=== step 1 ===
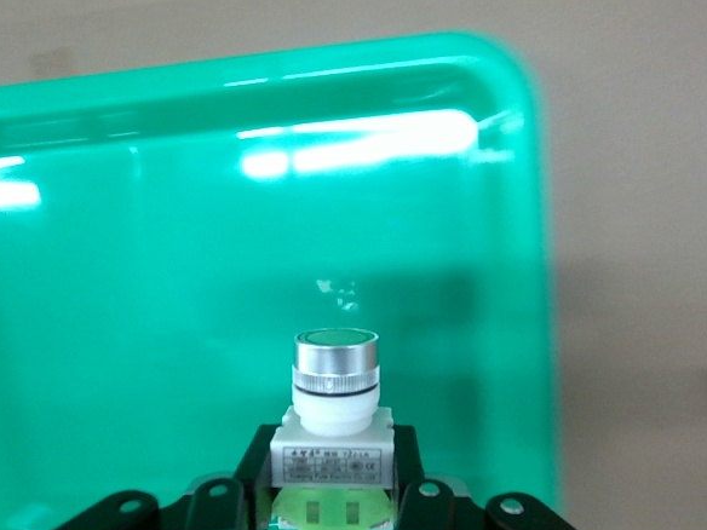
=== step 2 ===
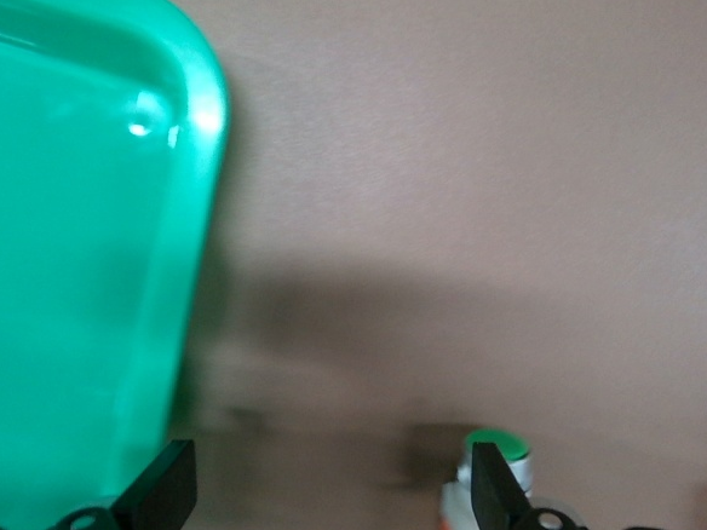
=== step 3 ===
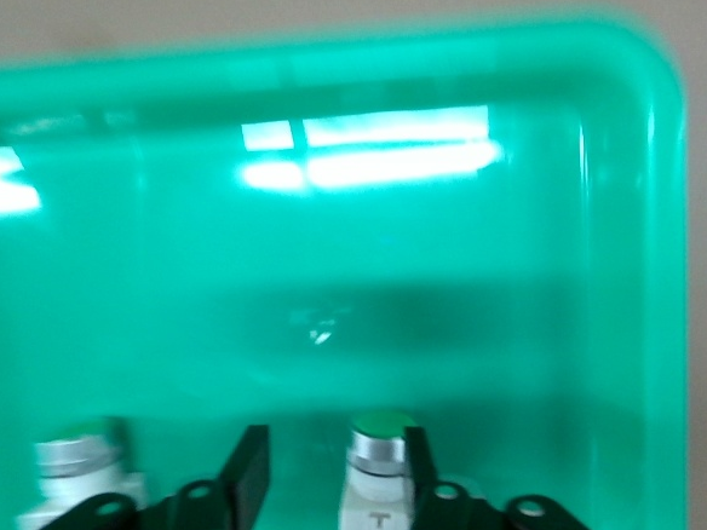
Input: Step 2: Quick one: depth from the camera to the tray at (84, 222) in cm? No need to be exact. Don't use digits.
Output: Eighteen centimetres.
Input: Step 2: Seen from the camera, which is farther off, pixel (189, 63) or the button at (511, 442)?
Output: The button at (511, 442).
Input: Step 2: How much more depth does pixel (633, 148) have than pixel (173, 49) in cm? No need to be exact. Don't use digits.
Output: Four centimetres.
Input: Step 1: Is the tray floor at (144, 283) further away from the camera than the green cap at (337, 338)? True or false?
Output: True.
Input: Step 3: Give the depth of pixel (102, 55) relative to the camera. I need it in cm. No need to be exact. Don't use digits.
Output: Twenty centimetres.
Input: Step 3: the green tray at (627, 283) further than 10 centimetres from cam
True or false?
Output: True.
